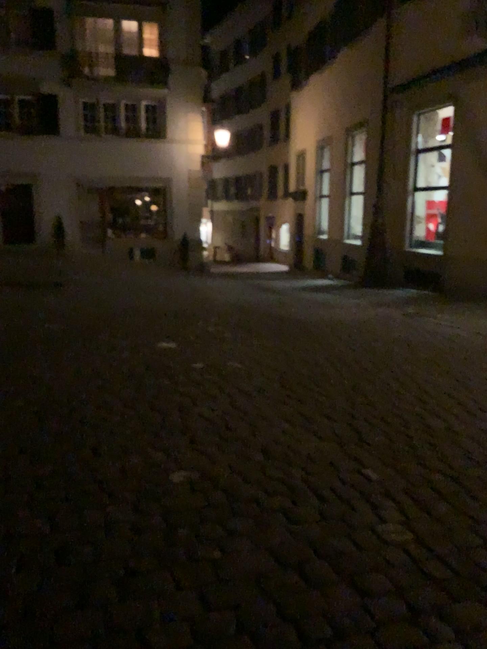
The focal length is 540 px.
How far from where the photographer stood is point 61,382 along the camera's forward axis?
427 cm

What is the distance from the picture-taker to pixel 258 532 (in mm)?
2338

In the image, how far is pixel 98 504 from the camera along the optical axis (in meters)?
2.51

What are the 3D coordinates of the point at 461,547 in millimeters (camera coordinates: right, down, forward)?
(921, 968, 2289)

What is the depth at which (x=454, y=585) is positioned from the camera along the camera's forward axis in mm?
2039

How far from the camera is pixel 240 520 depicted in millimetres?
2432

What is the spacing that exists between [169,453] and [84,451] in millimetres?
483

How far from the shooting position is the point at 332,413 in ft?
12.6

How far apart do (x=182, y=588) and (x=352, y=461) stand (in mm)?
1377

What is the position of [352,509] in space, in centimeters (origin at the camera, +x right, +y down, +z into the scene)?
(52, 90, 256)

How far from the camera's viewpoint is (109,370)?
4.66 m

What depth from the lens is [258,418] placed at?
3695mm

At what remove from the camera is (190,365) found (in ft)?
16.1

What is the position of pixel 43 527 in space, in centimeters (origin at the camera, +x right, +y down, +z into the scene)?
(-85, 90, 232)

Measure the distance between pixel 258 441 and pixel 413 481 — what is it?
92cm
